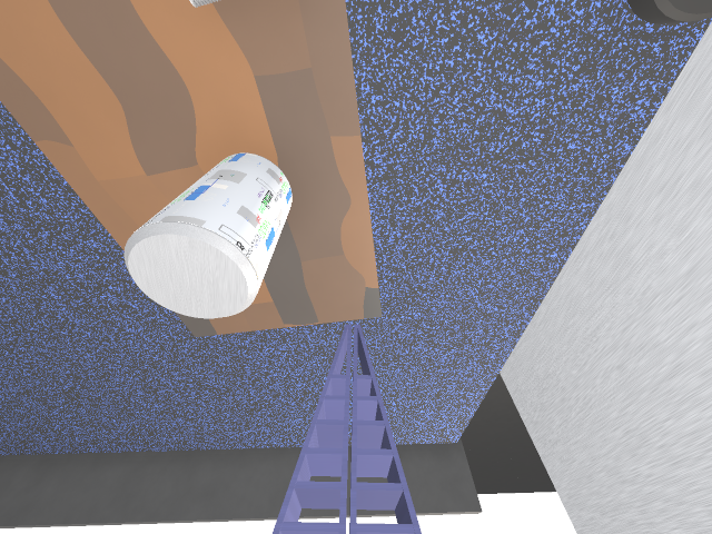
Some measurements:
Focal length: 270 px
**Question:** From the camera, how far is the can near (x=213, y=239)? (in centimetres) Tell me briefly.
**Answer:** The can near (x=213, y=239) lies at roughly 12.7 cm from the camera.

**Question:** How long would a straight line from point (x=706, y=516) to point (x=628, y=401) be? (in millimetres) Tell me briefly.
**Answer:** The estimated distance from point (x=628, y=401) to point (x=706, y=516) is 131 mm.

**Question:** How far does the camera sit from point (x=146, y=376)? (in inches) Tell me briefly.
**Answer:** The distance from the camera to point (x=146, y=376) is 16.4 in.

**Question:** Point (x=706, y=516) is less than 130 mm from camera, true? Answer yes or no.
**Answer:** No

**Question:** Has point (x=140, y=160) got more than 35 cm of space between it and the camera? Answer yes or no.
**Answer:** No

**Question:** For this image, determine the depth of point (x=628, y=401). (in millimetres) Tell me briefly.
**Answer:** From where the picture was taken, point (x=628, y=401) is about 414 mm away.

